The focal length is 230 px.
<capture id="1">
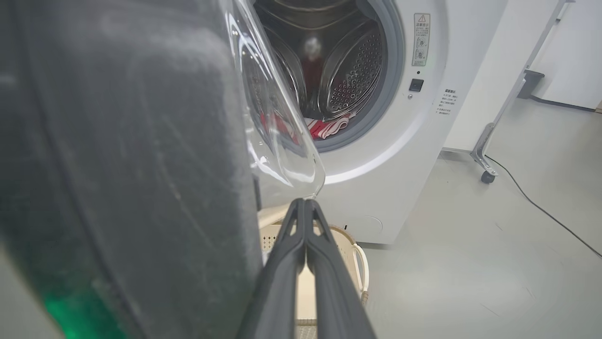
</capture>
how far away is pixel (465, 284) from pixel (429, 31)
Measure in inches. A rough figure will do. Straight line: 25 inches.
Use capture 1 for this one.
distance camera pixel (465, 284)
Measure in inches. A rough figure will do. It's 24 inches away.
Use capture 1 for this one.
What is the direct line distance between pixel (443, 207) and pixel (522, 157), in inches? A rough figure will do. My estimate is 35 inches.
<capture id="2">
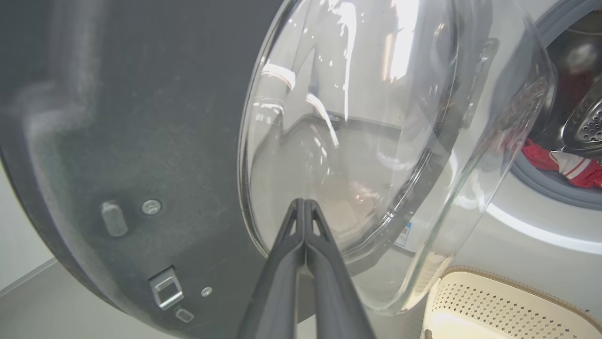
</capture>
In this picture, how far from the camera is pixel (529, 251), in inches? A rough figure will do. I'd estimate 16 inches.
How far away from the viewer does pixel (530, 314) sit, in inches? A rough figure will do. It's 16 inches away.
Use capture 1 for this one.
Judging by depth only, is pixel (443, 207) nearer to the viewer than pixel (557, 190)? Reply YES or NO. YES
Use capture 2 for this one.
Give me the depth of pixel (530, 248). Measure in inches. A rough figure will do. Somewhere near 16 inches.
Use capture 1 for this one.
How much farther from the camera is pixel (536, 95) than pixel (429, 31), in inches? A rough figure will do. Pixel (536, 95) is 79 inches farther back.
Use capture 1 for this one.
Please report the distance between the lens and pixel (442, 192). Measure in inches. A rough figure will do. Looks like 37 inches.
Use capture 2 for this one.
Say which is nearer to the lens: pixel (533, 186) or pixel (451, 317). Looks like pixel (533, 186).
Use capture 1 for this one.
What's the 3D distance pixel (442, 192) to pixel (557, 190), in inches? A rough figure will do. They're about 26 inches apart.
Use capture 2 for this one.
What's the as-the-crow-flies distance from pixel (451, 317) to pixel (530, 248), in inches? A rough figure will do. roughly 8 inches
